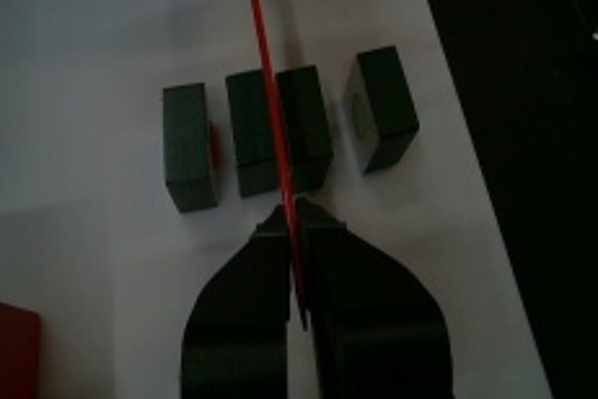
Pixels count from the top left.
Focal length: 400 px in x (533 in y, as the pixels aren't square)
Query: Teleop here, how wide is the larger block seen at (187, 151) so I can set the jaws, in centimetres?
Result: 2.0
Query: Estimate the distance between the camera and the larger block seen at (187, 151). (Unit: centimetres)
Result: 17.2
